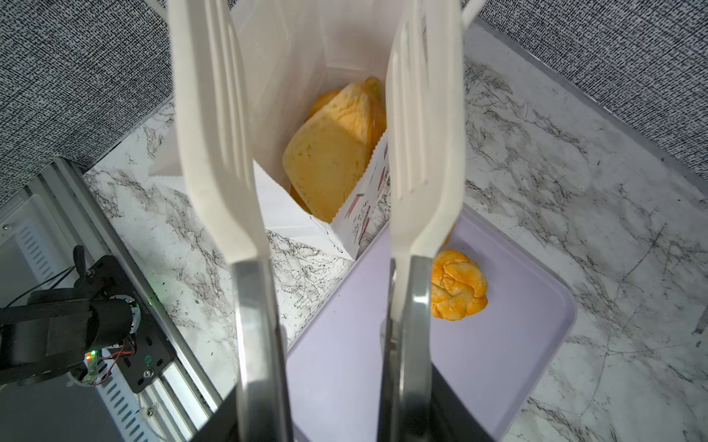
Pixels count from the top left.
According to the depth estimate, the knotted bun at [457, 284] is 12.5 inches from the camera.
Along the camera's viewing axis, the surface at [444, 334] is 13.5 inches out.
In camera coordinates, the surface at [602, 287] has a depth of 13.5 inches.
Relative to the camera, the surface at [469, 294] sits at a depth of 12.1 inches.
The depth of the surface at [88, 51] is 15.6 inches.
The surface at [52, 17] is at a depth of 13.7 inches.
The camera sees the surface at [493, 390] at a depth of 12.8 inches.
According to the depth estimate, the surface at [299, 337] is 14.0 inches from the camera.
